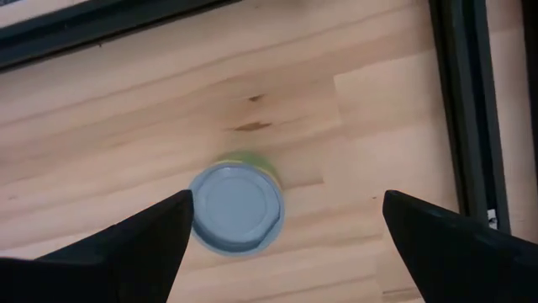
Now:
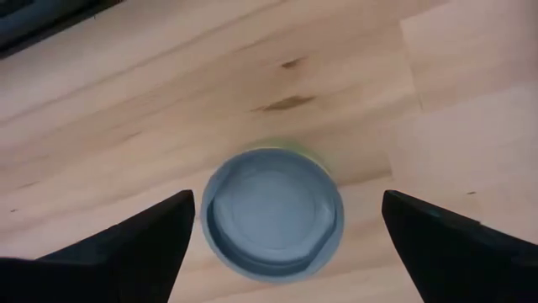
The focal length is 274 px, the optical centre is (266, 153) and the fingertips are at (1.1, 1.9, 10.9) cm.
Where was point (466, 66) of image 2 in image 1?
[377, 110]
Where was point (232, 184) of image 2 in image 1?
[209, 185]
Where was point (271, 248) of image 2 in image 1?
[233, 232]
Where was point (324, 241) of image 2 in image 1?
[270, 227]
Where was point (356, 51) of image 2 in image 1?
[302, 93]
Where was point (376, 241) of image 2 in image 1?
[308, 229]
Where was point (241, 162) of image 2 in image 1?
[213, 171]
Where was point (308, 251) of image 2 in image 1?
[258, 235]
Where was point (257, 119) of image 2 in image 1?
[229, 136]
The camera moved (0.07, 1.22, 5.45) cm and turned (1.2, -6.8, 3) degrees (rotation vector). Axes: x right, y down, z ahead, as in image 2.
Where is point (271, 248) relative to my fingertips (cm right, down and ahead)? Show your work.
Same point in image 1: (233, 232)
Lens distortion: small
Without the rotation = (233, 232) rotated by (-1.2, 6.8, -3) degrees = (270, 239)
Parallax in y = 239 - 248 = -9 px, too small to triangulate
Estimated depth ≈ 13.5 cm
Right of the camera = (x - centre x) × depth / focal length = (271 - 266) × 13.5 / 274 = 0.2 cm
Down from the camera = (y - centre y) × depth / focal length = (248 - 153) × 13.5 / 274 = 4.7 cm
Offset = (right, down, depth) - fingertips = (0.2, 4.7, 13.5) - (1.1, 1.9, 10.9) = (-0.9, 2.8, 2.6) cm
Between the fingers? no
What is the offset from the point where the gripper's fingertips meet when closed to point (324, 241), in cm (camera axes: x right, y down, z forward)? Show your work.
Same point in image 1: (270, 227)
Lens distortion: small
Without the rotation = (270, 227) rotated by (-1.2, 6.8, -3) degrees = (307, 233)
Parallax in x = 307 - 324 = -17 px
Pixels from centre = 307 - 266 = 41 px
Depth = (focal length × move right - pixels from centre × move ahead) / parallax = (274 × 0.07 - 41 × 5.45) / (-17) = (19.18 - 223.45) / (-17) = -204.27 / (-17) = 12.0 cm
Right of the camera = (x - centre x) × depth / focal length = (324 - 266) × 12.0 / 274 = 2.5 cm
Down from the camera = (y - centre y) × depth / focal length = (241 - 153) × 12.0 / 274 = 3.9 cm
Offset = (right, down, depth) - fingertips = (2.5, 3.9, 12.0) - (1.1, 1.9, 10.9) = (1.4, 2.0, 1.1) cm
Between the fingers? no
